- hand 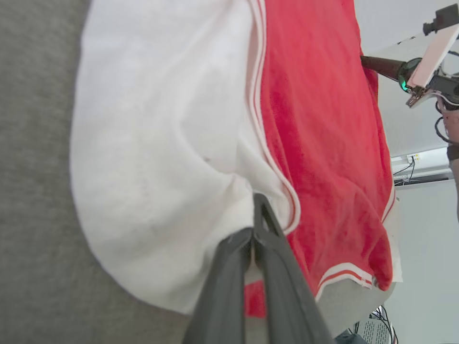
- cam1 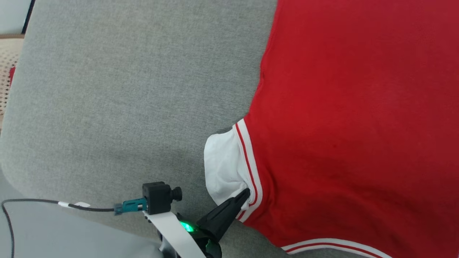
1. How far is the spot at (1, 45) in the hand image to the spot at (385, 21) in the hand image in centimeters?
74.5 cm
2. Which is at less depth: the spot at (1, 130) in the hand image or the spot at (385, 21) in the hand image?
The spot at (1, 130) in the hand image
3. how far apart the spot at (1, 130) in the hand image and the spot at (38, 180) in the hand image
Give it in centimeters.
1.6 cm
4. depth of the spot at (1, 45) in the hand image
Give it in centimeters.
6.1 cm
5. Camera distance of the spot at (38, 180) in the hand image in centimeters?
7.1 cm
